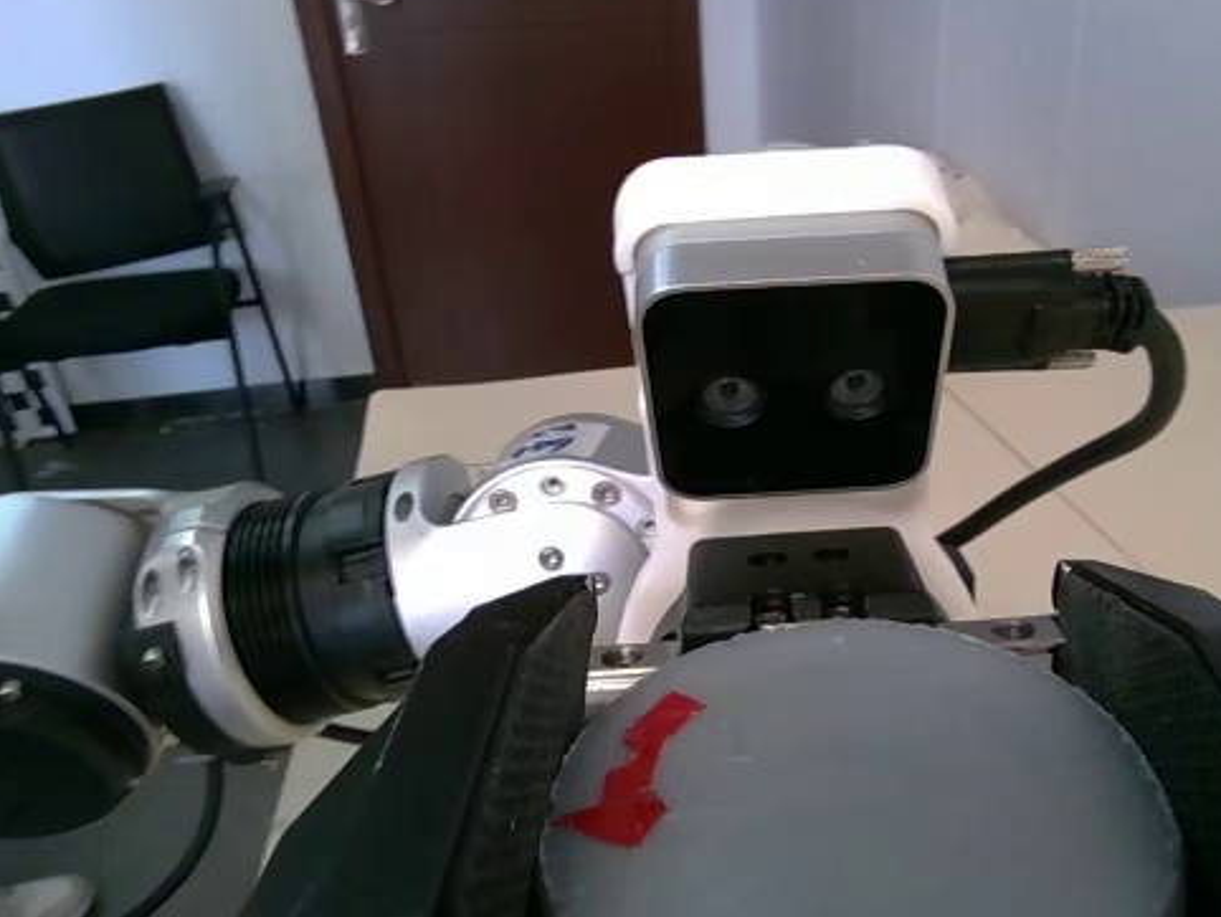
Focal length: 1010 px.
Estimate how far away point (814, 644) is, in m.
0.089
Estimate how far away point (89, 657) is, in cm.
22.4
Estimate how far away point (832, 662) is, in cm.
8.7
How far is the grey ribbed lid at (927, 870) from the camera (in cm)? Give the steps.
Real size ≈ 4.5 cm
Endpoints: (543, 870), (1179, 870)
Apparent size = 1179 - 543 = 636 px
Distance from the camera = focal length · real size / apparent size = 1010 · 4.5 / 636 = 7.1 cm
